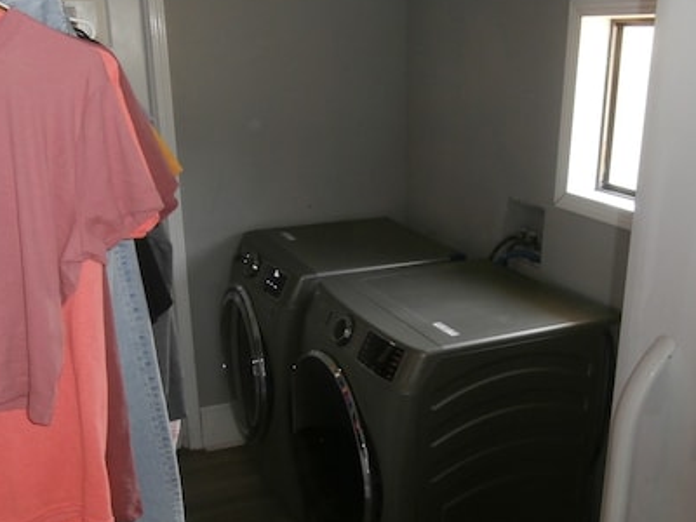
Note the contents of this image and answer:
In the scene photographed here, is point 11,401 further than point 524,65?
No

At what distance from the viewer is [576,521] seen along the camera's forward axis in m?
2.03

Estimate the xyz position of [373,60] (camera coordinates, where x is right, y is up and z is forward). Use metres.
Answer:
(0.10, 0.81, 2.95)

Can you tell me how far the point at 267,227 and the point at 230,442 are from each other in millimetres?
954

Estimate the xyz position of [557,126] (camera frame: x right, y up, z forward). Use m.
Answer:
(0.62, 0.40, 2.17)

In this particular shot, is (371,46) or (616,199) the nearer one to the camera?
(616,199)

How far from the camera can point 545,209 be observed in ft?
7.43

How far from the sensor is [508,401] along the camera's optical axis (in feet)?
5.88

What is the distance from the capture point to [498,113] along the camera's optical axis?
245cm

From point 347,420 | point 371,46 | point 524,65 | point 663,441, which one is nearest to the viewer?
point 663,441

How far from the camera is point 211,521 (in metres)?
2.61

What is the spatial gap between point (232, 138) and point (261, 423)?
1.09m

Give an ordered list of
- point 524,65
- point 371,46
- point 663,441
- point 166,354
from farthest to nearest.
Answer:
point 371,46 > point 524,65 > point 166,354 > point 663,441

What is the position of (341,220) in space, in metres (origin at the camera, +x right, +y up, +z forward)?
(-0.03, 0.17, 3.06)

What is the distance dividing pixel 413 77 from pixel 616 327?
1463 mm

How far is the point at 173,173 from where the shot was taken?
1.08m

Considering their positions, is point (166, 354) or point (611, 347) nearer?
point (166, 354)

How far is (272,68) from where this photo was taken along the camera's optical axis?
2.82m

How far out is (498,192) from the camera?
2.49 meters

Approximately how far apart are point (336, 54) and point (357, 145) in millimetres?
366

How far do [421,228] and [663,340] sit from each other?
2131 millimetres

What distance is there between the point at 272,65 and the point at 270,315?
1037 mm

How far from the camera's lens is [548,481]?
193cm
